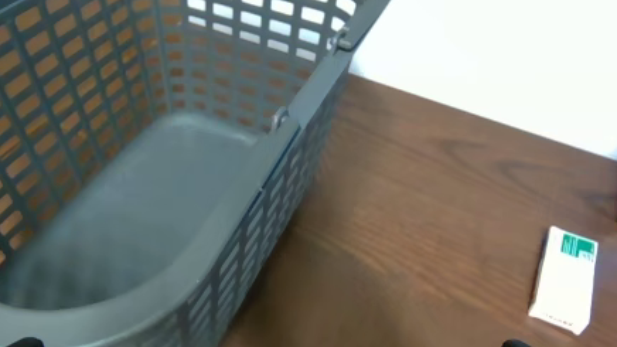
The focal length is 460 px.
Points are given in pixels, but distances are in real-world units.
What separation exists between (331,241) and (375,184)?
0.378 ft

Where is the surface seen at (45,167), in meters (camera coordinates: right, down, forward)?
(-0.268, -0.006, 0.445)

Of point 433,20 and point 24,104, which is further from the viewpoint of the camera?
point 433,20

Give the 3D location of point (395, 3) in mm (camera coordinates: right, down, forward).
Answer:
(123, -244, 691)

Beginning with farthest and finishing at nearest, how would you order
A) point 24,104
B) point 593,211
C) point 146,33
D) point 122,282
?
point 593,211 → point 146,33 → point 122,282 → point 24,104

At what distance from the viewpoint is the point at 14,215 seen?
0.43 meters

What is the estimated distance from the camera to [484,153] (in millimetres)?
686

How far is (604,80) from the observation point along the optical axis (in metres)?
0.65

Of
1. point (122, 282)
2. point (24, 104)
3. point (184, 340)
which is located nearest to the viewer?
point (184, 340)

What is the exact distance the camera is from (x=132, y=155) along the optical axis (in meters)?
0.56

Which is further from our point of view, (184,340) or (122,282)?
(122,282)

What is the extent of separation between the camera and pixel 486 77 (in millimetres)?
706

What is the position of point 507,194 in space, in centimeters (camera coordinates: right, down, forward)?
(26.1, 2.9, 63.3)

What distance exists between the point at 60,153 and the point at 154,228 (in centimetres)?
12.7

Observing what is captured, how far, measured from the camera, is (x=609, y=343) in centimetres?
49.6

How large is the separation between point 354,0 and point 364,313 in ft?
1.03

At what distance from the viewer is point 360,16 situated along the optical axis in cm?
35.2

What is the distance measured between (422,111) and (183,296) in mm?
623

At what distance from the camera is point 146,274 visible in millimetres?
460

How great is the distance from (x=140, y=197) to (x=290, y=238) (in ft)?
0.60

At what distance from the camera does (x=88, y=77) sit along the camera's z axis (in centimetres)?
48.1

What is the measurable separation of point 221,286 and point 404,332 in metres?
0.26

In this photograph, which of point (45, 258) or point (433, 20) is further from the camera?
point (433, 20)
